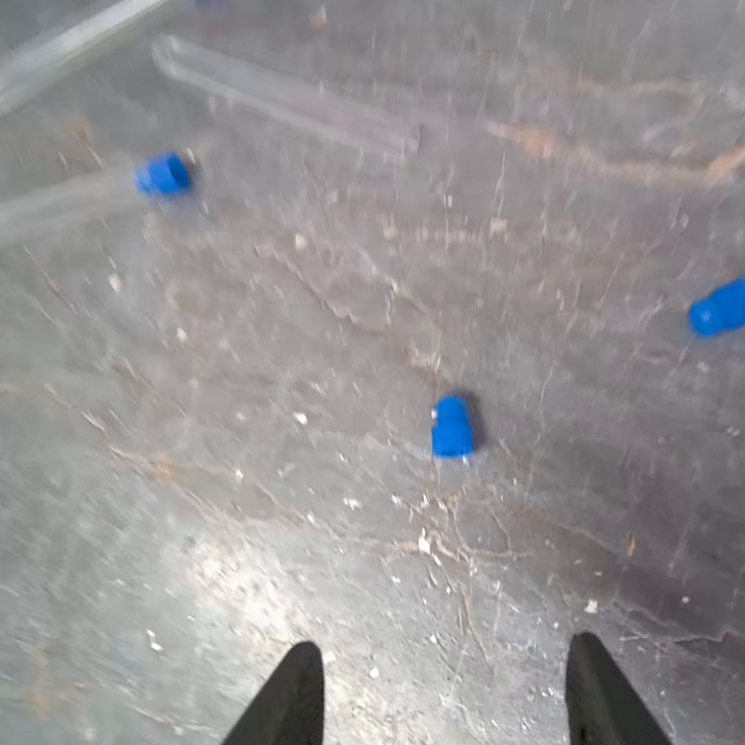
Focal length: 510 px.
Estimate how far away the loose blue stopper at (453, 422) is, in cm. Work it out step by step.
Real span ≈ 2.3 cm
Opposite edges: (453, 394), (453, 458)
Apparent span = 458 − 394 = 64 px
Distance = focal length × real span / apparent span = 510 × 2.3 / 64 = 18.3 cm
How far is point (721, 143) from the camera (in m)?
0.209
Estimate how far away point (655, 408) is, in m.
0.194
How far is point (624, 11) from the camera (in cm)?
22.8
